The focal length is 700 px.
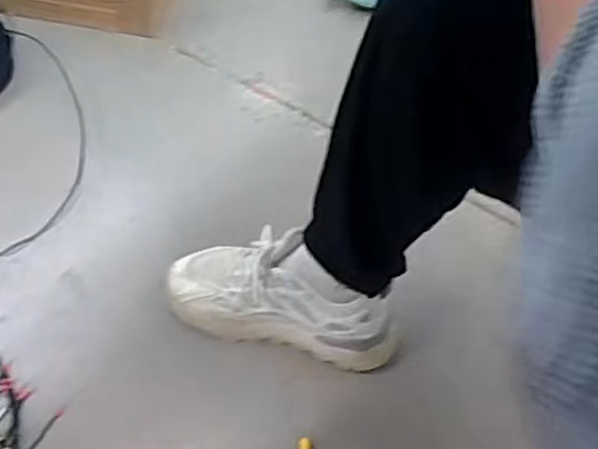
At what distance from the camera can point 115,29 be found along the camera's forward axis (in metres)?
1.078

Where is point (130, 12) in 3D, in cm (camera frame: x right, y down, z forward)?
(-25.6, -31.9, 104.8)

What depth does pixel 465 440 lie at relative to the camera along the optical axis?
2.176 feet

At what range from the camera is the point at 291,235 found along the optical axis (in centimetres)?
69.9

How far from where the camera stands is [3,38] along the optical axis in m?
0.960

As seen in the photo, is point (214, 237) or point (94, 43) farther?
point (94, 43)

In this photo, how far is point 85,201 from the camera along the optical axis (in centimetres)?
84.0

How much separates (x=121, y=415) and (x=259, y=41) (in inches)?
24.60

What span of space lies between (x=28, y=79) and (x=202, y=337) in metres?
0.467

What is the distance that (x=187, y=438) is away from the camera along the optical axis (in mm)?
674

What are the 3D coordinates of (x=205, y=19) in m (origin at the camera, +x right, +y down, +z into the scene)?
(-0.144, -0.311, 1.065)

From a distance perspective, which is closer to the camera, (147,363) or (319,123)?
(147,363)

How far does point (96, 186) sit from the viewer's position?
86.0 cm

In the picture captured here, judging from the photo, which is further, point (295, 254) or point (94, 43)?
point (94, 43)

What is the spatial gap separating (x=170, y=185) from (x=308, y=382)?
328 mm

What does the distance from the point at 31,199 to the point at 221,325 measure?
298mm

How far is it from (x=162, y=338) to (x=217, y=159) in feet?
0.928

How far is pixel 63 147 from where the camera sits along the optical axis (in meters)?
0.886

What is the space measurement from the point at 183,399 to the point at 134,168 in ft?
1.087

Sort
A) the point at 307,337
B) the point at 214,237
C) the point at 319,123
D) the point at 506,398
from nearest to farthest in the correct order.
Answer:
the point at 506,398 → the point at 307,337 → the point at 214,237 → the point at 319,123

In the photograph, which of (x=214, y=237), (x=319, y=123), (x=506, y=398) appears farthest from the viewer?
(x=319, y=123)

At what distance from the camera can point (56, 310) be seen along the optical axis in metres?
0.742

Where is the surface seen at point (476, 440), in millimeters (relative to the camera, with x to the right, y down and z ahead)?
(162, 200, 661)
